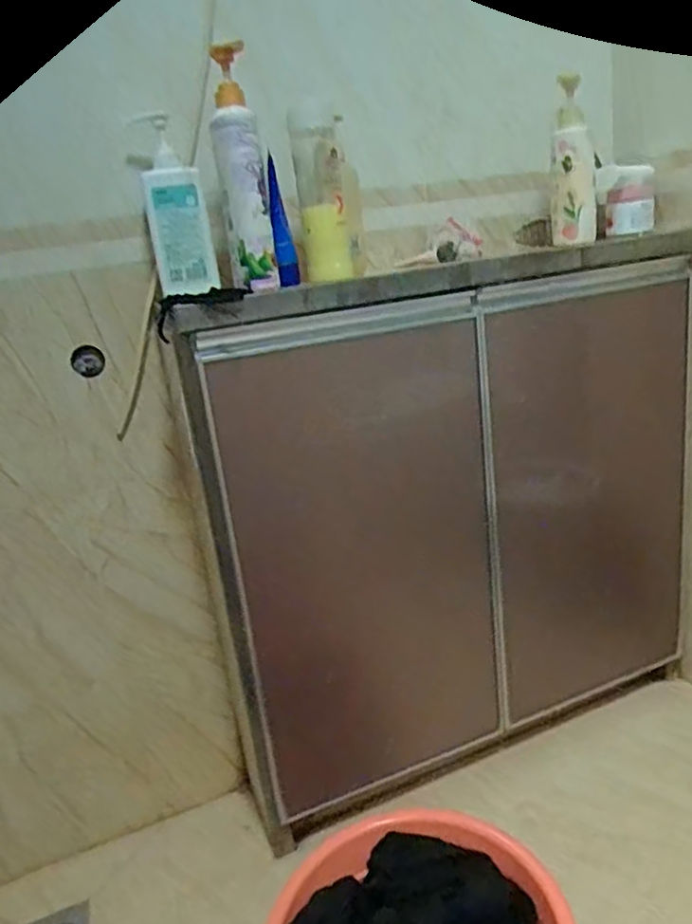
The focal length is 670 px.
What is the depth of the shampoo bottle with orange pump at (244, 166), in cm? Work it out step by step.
Edge pixels: (219, 43), (259, 291)
Actual size ≈ 28.8 cm
Size in the image = √((259 - 219)² + (291 - 43)²) = 251 px
Depth = focal length · actual size / size in the image = 670 · 28.8 / 251 = 76.9 cm
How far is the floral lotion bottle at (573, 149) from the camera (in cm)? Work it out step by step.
Edge pixels: (573, 73), (573, 245)
Actual size ≈ 24.1 cm
Size in the image = 245 - 73 = 172 px
Depth = focal length · actual size / size in the image = 670 · 24.1 / 172 = 93.9 cm
